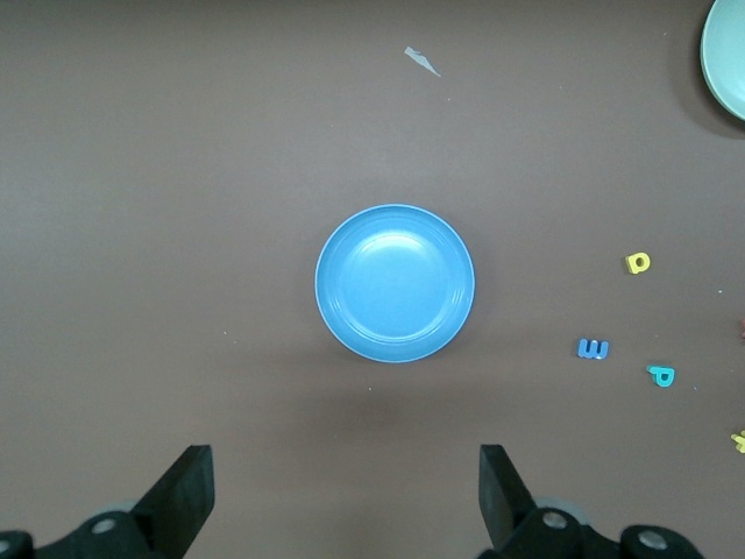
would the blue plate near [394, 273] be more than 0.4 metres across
No
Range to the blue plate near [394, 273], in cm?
57.8
